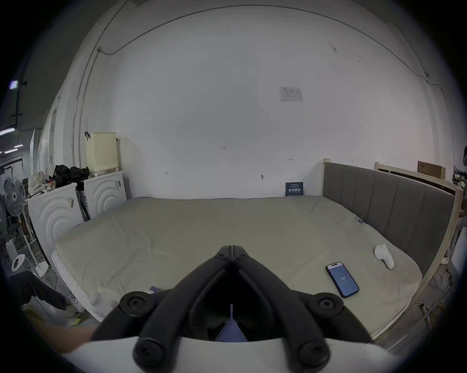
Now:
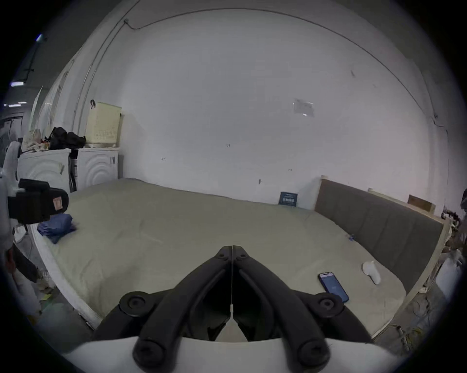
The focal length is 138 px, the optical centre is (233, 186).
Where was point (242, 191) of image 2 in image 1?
[246, 190]
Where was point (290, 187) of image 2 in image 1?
[293, 177]
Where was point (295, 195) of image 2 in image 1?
[301, 184]
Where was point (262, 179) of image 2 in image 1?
[264, 174]
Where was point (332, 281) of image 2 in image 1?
[341, 272]
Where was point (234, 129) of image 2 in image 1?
[227, 130]
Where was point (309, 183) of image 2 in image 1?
[312, 169]
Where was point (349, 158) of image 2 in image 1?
[348, 135]
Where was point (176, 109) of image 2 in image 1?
[167, 123]
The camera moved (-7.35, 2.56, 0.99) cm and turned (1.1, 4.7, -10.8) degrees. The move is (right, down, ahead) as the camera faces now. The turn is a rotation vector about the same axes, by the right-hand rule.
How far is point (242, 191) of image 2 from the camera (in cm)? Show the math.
Match in image 1: (246, 190)
Lens distortion: small
Corrected for the turn = (246, 190) rotated by (-1.1, -4.7, 10.8) degrees = (233, 194)
Disparity in x = 233 - 242 = -9 px, too small to triangulate
Depth ≈ 129.5 cm
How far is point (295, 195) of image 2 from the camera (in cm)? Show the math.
Match in image 1: (301, 184)
Lens distortion: too large to triangulate
Depth ≈ 126.8 cm
